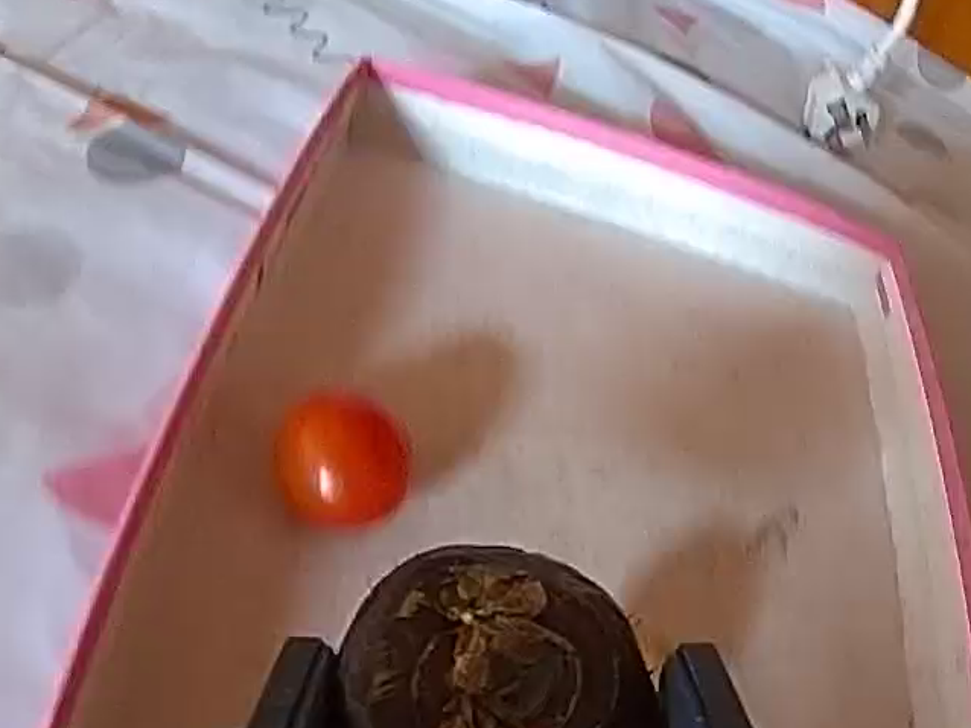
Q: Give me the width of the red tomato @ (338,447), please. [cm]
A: About 2.8 cm.
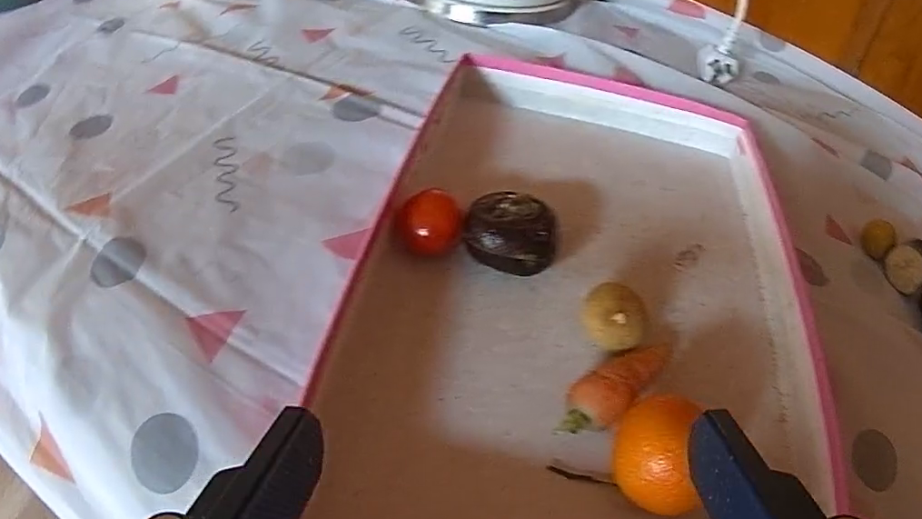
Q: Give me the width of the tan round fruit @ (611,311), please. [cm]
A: About 2.5 cm.
